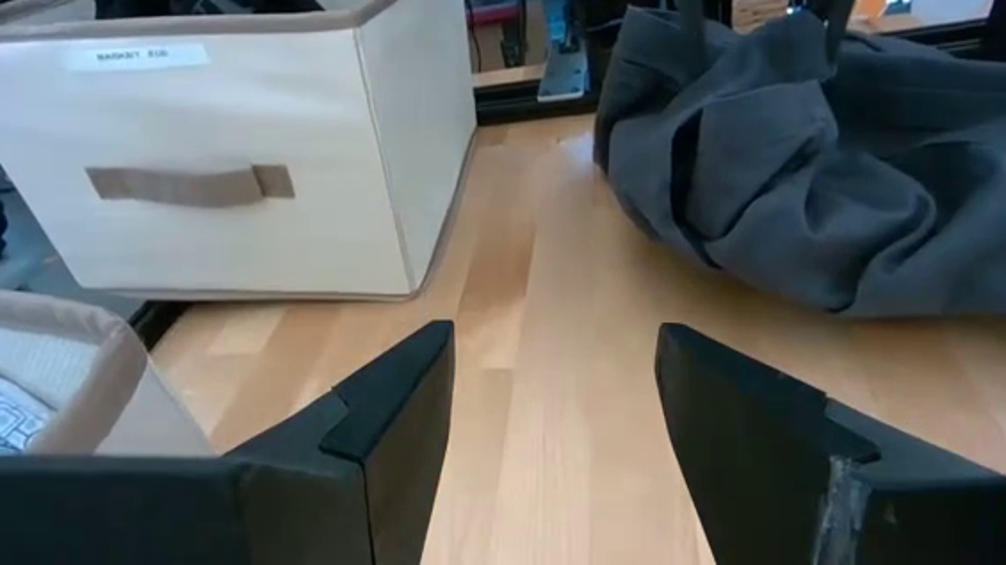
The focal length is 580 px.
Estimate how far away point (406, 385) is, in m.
0.077
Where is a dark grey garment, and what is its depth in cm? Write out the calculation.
Location: (839, 179)
Edge pixels: (821, 306), (826, 57)
Apparent size = sqrt((826 - 821)**2 + (306 - 57)**2) = 249 px
True size ~ 14.0 cm
Depth = focal length * true size / apparent size = 580 * 14.0 / 249 = 32.6 cm
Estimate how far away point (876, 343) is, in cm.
32.7
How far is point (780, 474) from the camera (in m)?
0.064
